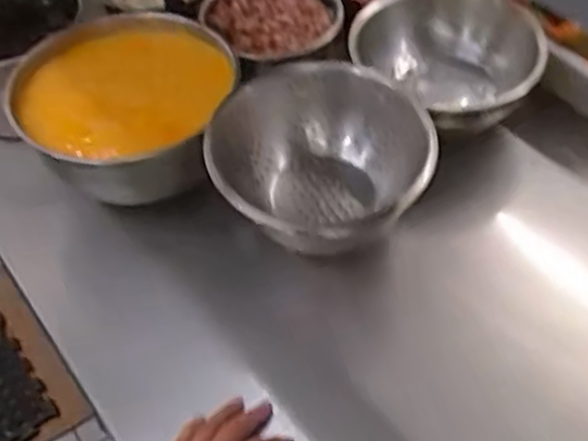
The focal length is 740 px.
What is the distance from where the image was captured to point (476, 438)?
777 millimetres

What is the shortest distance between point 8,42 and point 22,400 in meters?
0.971

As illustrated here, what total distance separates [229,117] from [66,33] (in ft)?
0.780

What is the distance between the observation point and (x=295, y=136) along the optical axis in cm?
85.1

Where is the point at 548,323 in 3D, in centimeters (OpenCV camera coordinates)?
(26.2, 10.6, 73.8)

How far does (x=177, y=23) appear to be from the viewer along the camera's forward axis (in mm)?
904

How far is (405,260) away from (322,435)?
0.728 feet

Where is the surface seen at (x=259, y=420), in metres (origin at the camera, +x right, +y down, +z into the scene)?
(-0.032, 0.189, 0.704)

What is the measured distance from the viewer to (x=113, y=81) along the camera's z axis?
0.854m

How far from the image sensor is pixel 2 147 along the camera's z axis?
97.6 cm

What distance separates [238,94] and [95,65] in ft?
0.547

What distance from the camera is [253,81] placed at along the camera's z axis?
81.7cm

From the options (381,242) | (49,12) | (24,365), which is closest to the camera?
(381,242)

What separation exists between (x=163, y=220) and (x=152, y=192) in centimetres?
5.1

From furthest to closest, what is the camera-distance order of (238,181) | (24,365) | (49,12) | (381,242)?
(24,365) > (49,12) > (238,181) > (381,242)

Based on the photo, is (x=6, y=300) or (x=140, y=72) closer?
(x=140, y=72)

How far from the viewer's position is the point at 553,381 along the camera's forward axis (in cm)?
74.6

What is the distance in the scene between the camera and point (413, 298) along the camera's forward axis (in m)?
0.776

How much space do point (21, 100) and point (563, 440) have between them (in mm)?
701

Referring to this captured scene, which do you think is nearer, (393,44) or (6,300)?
(393,44)

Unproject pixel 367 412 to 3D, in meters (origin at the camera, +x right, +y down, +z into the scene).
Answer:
(0.081, 0.212, 0.811)

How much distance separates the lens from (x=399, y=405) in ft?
2.618

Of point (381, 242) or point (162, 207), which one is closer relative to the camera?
point (381, 242)
